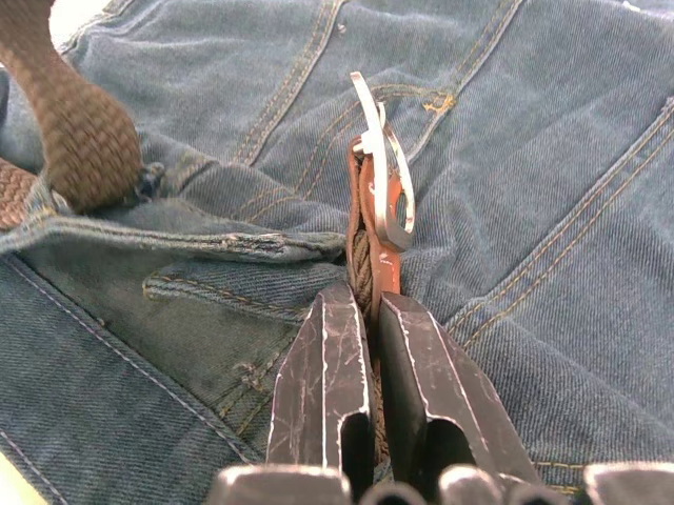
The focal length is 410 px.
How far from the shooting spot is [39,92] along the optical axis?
0.132 meters

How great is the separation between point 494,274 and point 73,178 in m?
0.153

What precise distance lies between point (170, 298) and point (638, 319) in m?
0.156

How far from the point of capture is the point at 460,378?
67 mm

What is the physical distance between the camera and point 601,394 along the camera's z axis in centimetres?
12.0

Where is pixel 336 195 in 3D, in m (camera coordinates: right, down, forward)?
(0.000, -0.022, 0.165)

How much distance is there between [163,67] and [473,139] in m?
0.170

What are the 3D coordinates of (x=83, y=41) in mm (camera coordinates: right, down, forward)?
(-147, -122, 237)

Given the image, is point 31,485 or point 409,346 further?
point 31,485

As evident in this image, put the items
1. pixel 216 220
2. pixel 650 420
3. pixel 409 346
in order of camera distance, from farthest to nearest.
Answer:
1. pixel 216 220
2. pixel 650 420
3. pixel 409 346

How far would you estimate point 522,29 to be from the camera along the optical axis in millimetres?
208

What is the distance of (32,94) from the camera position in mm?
131

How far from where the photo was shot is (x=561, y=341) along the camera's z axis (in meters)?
0.131

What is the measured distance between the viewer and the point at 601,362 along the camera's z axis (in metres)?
0.128

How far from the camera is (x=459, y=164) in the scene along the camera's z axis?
172 millimetres

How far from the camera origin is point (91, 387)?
0.130 meters

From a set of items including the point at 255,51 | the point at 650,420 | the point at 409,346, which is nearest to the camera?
the point at 409,346

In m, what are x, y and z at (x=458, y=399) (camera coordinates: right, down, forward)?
(0.019, 0.023, 0.063)

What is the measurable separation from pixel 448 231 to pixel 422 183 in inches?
1.00

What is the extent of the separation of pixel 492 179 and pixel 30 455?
0.613 feet

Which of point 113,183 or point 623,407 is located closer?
point 623,407

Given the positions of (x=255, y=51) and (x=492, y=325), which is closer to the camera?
(x=492, y=325)

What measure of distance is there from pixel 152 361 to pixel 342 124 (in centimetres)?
12.4
